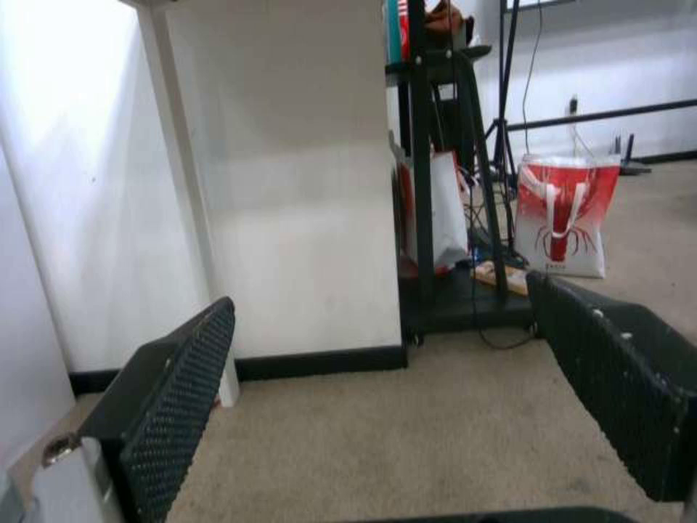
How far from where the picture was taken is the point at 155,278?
0.921 meters

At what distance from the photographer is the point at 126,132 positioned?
0.833 m

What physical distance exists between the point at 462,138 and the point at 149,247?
233.0cm

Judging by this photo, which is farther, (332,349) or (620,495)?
(332,349)

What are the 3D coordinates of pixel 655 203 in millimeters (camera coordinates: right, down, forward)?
(1634, -267, 1881)

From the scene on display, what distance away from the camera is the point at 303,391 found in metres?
0.907

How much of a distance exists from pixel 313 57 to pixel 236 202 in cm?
31.0

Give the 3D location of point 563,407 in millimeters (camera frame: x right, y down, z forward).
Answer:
(452, 219, 751)

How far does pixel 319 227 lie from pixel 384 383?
1.100ft

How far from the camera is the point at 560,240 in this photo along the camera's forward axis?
1231 mm

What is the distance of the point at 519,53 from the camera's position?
2.632 m

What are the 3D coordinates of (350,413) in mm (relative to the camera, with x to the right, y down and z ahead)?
(-1, 250, 819)

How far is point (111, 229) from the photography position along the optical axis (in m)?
0.896

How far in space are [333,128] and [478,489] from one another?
615 millimetres

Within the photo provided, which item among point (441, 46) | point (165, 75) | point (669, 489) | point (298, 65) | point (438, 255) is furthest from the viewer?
point (438, 255)

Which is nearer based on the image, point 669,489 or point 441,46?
point 669,489

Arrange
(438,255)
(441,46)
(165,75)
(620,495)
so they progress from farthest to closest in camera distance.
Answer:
1. (438,255)
2. (441,46)
3. (165,75)
4. (620,495)

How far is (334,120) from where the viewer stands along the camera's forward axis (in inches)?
31.31

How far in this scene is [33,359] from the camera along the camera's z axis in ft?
2.832

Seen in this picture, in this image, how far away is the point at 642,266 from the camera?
1.276 meters

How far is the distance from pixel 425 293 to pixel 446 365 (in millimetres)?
165

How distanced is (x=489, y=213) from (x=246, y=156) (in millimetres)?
637

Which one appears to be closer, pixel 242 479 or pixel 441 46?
pixel 242 479
